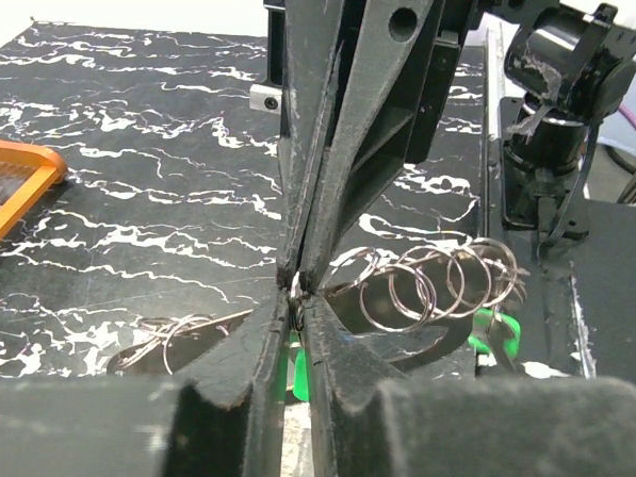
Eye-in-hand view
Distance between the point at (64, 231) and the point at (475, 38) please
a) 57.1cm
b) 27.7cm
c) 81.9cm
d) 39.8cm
a)
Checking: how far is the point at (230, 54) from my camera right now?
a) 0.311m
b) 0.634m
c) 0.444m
b)
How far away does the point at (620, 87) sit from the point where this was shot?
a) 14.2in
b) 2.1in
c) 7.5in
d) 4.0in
a)
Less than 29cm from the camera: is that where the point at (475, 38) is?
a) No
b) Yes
a)
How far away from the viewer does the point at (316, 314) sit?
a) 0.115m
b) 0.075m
a)
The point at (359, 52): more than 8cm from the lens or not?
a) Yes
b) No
a)
